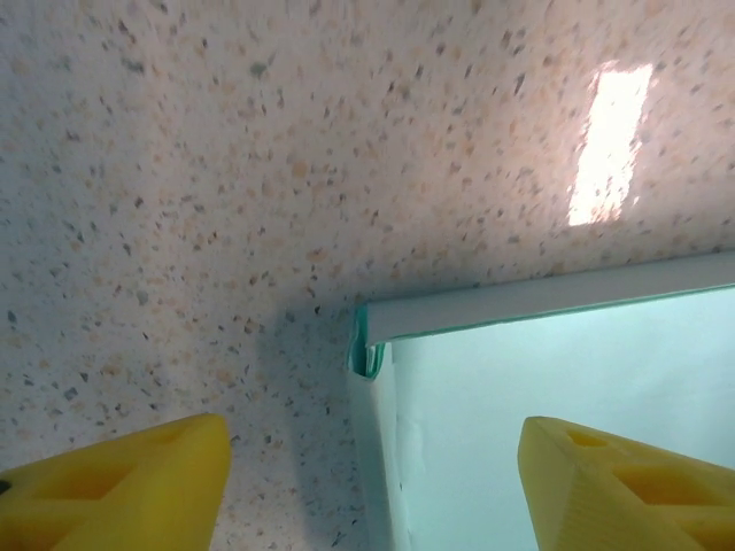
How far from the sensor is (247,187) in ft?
0.40

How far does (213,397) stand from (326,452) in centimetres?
4.0

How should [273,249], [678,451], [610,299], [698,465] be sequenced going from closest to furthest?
[698,465]
[610,299]
[273,249]
[678,451]

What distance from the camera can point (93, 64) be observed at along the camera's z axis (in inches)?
4.47

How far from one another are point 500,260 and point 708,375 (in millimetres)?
80

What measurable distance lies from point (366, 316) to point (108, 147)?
8.3 cm

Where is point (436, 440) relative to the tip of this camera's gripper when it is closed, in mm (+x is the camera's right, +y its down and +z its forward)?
(21, 19, 51)

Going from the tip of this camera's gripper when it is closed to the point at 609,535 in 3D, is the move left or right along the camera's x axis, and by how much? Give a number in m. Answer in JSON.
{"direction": "right", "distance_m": 0.032}

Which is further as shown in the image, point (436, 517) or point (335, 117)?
point (436, 517)

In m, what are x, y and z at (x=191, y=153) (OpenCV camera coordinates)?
(-0.047, -0.033, 0.120)

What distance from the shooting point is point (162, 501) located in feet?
0.22

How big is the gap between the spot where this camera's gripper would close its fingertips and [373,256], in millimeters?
53

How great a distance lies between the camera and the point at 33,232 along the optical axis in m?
0.12

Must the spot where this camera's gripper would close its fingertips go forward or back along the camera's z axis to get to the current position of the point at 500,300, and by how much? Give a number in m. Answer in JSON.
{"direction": "forward", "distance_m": 0.024}

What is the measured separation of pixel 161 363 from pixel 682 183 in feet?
0.53

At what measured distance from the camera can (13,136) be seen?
117 millimetres

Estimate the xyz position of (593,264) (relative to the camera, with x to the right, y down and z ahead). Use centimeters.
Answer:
(6.6, -0.3, 13.1)

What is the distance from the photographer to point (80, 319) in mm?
131

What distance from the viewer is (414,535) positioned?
15.3 centimetres

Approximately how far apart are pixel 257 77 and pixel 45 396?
11.6 cm

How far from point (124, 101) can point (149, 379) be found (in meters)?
0.08

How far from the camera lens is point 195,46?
0.371ft

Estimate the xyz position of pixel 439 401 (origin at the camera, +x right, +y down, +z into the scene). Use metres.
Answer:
(0.023, 0.040, 0.140)

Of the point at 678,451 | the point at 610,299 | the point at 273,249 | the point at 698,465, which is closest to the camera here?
the point at 698,465

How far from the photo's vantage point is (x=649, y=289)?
0.353 ft

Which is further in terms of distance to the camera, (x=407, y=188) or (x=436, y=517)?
(x=436, y=517)
